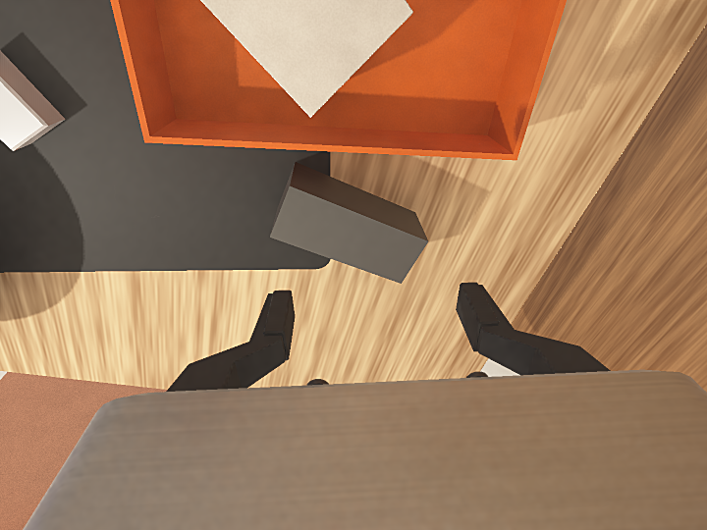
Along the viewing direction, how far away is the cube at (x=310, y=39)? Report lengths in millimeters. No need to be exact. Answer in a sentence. The camera is 144 millimetres from the cube at (x=310, y=39).
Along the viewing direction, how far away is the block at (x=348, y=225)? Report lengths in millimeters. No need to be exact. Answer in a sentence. The camera is 211 millimetres from the block at (x=348, y=225).
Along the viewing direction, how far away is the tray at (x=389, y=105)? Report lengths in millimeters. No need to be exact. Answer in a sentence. The camera is 212 millimetres from the tray at (x=389, y=105).
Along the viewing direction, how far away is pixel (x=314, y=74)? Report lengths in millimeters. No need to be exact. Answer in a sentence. The camera is 151 millimetres from pixel (x=314, y=74).
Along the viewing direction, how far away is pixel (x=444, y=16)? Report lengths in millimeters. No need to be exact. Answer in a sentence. The camera is 190 millimetres from pixel (x=444, y=16).
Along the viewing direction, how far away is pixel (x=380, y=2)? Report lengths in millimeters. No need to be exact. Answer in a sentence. The camera is 139 millimetres from pixel (x=380, y=2).
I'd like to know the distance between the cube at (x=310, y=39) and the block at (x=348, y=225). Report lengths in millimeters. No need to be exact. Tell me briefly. Best guess: 94 millimetres.
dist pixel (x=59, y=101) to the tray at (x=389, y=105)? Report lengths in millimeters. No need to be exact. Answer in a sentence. The distance is about 182 millimetres.
